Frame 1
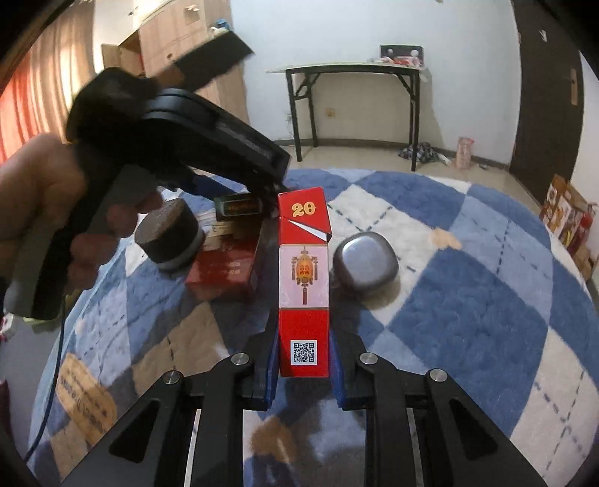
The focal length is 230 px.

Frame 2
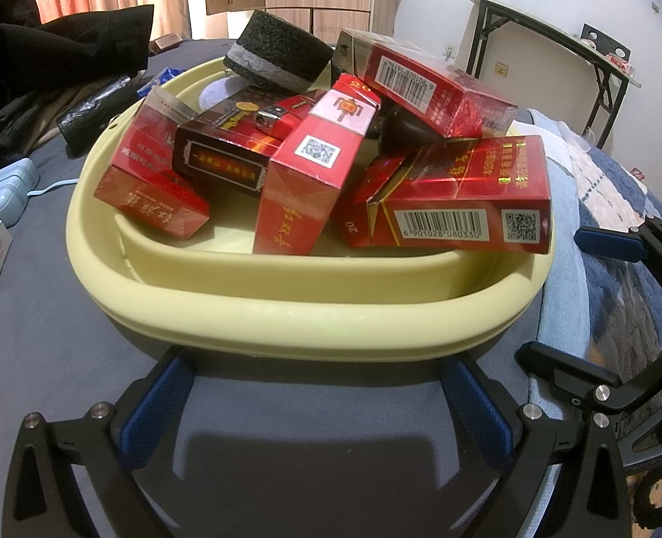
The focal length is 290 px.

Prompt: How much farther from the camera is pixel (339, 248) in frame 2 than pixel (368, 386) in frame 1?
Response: 6.2cm.

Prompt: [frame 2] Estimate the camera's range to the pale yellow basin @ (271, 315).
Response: 7.1cm.

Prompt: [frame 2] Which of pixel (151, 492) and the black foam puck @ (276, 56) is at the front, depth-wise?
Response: Pixel (151, 492).

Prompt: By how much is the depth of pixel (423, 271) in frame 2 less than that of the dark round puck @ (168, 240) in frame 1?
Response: 9.9cm.

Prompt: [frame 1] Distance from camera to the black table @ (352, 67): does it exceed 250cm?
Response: No.

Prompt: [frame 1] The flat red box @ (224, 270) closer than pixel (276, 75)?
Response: Yes.

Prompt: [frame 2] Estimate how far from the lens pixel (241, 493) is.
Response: 7.6cm.

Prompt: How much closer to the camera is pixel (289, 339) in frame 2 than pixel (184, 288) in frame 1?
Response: 13.2cm.

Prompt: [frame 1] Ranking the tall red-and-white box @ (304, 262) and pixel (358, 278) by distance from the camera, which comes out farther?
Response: Pixel (358, 278).

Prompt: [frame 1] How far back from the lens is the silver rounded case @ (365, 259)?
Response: 15.9cm.

